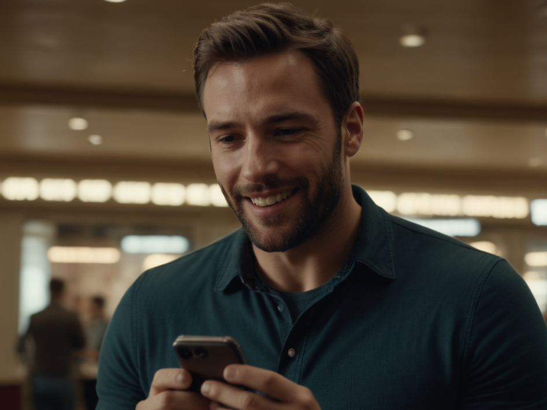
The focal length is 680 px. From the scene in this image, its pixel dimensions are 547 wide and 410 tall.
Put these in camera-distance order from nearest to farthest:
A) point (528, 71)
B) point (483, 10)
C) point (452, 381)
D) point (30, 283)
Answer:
point (452, 381) < point (483, 10) < point (528, 71) < point (30, 283)

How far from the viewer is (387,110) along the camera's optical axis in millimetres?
5734

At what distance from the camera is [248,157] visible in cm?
111

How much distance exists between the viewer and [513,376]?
103cm

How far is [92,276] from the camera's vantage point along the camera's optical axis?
782 centimetres

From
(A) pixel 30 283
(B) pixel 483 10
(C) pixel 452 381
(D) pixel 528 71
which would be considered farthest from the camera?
(A) pixel 30 283

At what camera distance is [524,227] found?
8865 millimetres

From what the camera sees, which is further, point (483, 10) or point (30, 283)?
point (30, 283)

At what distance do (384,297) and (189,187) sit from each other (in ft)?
22.7

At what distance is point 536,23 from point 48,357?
14.0ft

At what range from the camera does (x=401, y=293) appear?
112cm

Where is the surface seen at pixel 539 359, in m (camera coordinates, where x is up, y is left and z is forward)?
(-0.24, -0.40, 1.04)

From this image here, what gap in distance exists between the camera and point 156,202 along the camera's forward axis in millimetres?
7865

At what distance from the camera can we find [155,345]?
48.1 inches

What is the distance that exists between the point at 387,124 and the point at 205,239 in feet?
9.62

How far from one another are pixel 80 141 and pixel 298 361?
19.9ft

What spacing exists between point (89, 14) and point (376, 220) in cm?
314

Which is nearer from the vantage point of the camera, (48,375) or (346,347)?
(346,347)

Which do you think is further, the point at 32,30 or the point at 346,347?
the point at 32,30

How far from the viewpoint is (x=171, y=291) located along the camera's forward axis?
1.26 metres

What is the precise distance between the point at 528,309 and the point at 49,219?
7.25m

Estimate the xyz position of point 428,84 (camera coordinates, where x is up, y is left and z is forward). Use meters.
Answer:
(0.93, -1.19, 5.29)

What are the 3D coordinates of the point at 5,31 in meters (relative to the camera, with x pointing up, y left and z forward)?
(1.06, 1.64, 4.15)
